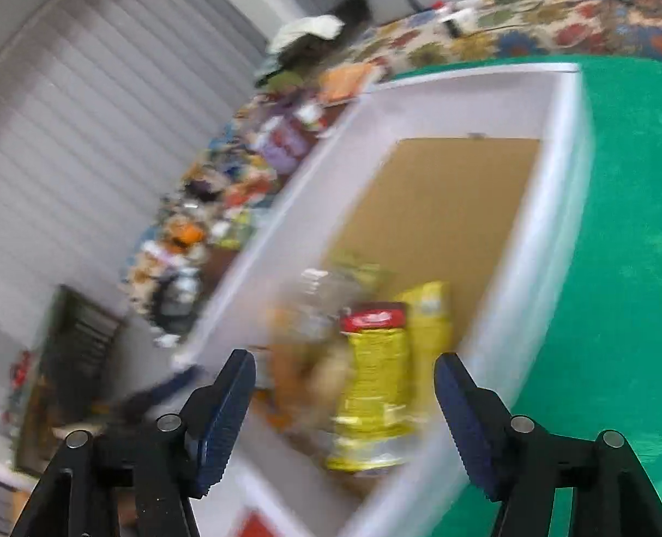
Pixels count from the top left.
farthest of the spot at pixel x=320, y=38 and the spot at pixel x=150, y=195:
the spot at pixel x=150, y=195
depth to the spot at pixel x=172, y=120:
2.4 metres
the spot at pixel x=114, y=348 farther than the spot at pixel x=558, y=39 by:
2.1 metres
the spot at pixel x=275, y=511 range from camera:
0.2 metres
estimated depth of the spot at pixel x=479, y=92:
0.3 metres
